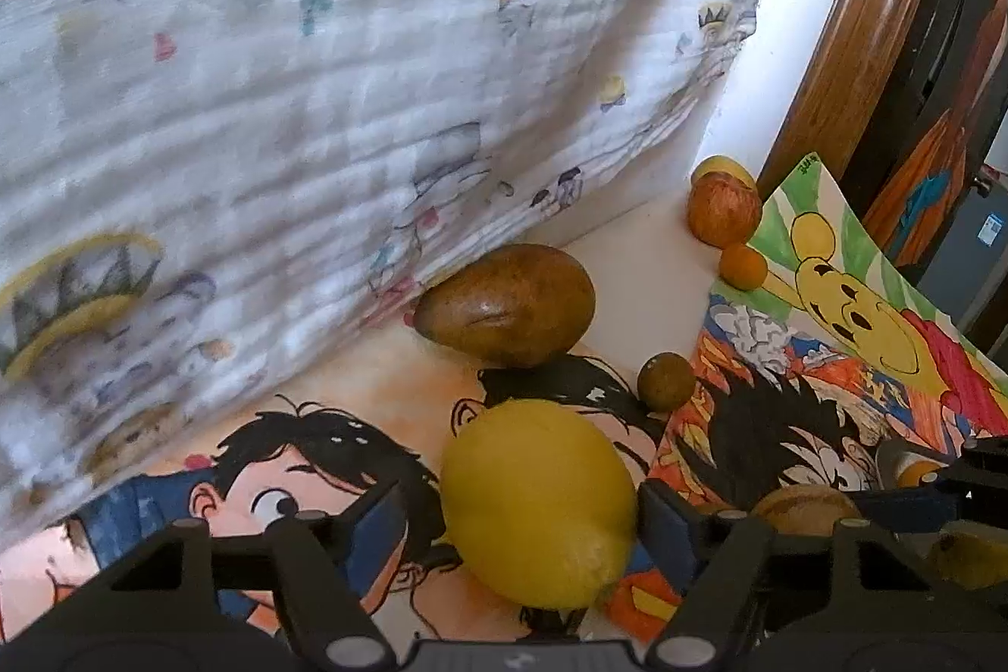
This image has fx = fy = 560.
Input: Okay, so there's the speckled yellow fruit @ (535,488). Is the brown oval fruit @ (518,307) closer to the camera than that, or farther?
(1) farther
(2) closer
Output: 1
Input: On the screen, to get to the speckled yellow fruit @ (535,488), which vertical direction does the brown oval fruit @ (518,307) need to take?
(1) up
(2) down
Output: 2
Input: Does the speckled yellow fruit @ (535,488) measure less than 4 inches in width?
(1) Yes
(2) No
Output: 1
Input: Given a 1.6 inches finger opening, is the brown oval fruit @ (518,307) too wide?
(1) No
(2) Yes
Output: 2
